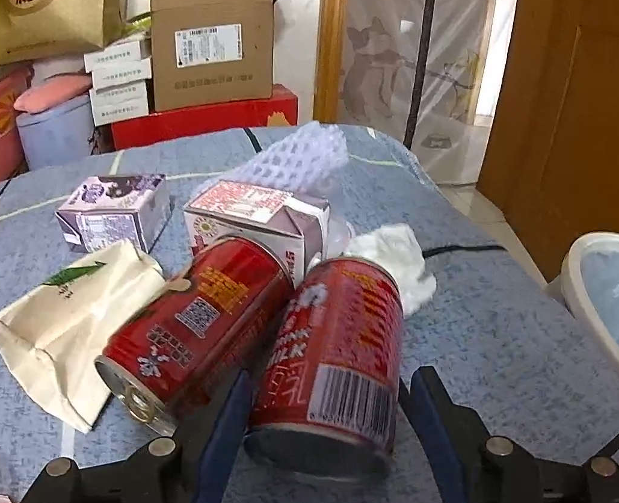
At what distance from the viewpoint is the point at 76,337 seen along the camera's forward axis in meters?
0.15

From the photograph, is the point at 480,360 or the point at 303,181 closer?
the point at 480,360

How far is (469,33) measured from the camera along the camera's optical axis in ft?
3.67

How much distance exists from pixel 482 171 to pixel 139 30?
141.8 cm

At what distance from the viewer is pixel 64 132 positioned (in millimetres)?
592

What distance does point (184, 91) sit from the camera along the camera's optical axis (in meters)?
0.66

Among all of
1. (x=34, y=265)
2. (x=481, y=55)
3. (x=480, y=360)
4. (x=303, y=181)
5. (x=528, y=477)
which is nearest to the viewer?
(x=528, y=477)

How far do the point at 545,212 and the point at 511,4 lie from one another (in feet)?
2.81

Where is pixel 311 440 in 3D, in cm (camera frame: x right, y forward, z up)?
(0.0, 9.9, -5.5)

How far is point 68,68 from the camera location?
2.190ft

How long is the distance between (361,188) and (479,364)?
178 mm

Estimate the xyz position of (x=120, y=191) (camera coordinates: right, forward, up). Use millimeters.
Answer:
(-132, 232, 43)

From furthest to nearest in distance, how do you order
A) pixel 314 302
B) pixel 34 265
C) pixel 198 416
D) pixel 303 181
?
pixel 34 265 > pixel 303 181 > pixel 314 302 > pixel 198 416

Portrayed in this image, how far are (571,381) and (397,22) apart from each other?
125.6cm

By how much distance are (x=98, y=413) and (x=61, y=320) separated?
0.161 ft

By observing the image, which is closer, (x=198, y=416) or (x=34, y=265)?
(x=198, y=416)

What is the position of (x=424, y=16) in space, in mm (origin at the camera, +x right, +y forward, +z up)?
(381, 1058, 830)

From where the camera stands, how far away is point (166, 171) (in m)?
0.34

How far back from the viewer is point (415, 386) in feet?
0.35

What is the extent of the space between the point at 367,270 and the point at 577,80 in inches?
46.00

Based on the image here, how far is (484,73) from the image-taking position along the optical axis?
123.6 centimetres

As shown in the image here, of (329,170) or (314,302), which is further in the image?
(329,170)

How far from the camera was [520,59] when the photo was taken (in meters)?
1.10
